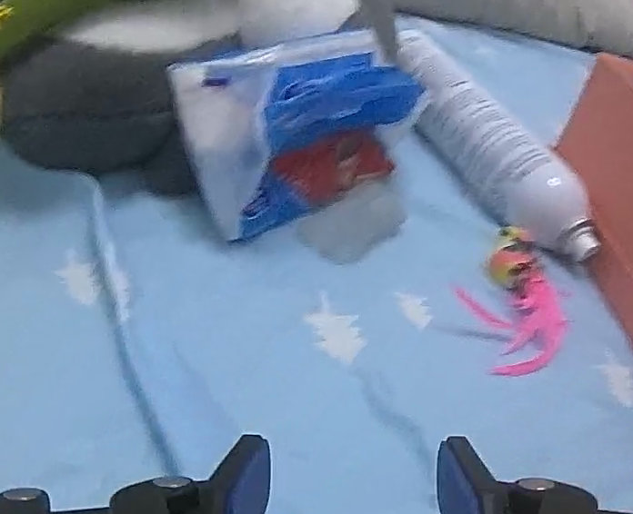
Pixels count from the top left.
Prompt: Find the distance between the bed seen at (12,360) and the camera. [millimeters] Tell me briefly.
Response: In this image, the depth of the bed seen at (12,360) is roughly 276 mm.

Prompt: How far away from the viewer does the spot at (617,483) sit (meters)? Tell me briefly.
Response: The spot at (617,483) is at a depth of 0.303 m.

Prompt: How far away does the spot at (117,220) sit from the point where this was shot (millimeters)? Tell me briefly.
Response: The range from the camera to the spot at (117,220) is 354 mm.

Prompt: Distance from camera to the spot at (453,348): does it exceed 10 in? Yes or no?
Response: Yes

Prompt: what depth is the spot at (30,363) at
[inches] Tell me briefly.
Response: Looking through the camera, the spot at (30,363) is about 10.9 in away.

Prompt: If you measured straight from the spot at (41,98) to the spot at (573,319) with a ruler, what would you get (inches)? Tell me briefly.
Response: Measured in 3D, the distance from the spot at (41,98) to the spot at (573,319) is 12.7 in.

